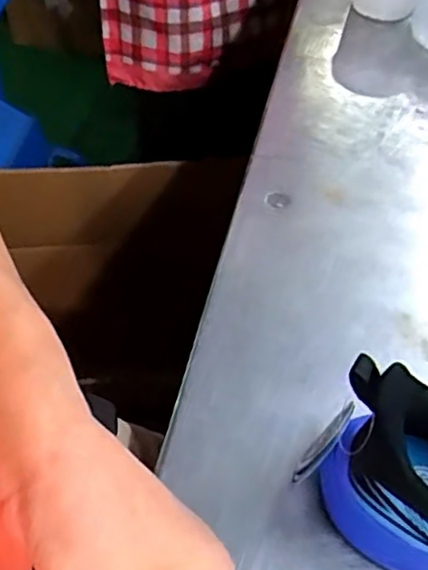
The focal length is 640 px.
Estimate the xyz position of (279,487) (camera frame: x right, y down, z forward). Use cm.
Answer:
(3.6, 11.4, 37.3)

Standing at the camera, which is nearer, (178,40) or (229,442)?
(229,442)

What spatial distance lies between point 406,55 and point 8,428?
1.822 feet

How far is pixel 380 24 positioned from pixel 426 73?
0.095m

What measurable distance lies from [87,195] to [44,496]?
0.714m

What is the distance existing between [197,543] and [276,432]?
0.176 metres

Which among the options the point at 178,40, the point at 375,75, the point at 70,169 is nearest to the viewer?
the point at 375,75

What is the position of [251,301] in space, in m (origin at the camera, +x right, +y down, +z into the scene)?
(0.026, 0.011, 0.453)

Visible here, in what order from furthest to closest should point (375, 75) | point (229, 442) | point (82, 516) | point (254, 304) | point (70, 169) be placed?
1. point (70, 169)
2. point (375, 75)
3. point (254, 304)
4. point (229, 442)
5. point (82, 516)

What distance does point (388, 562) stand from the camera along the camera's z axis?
345 millimetres

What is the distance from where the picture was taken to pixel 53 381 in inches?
8.83

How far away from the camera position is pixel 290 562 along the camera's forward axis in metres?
0.351

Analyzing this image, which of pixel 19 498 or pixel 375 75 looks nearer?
pixel 19 498

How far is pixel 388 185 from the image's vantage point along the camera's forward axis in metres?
0.528

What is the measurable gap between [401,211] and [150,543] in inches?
14.56

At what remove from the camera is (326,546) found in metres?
0.359

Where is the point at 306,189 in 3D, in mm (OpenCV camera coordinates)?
(73, -77, 522)

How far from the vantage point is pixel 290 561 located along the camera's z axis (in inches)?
13.84

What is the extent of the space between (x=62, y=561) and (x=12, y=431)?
0.045 metres

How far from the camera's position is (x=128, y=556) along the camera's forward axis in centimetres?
20.2

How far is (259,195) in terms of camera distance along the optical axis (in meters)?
0.506

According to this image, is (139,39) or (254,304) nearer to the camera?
(254,304)

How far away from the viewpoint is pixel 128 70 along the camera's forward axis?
0.996 m
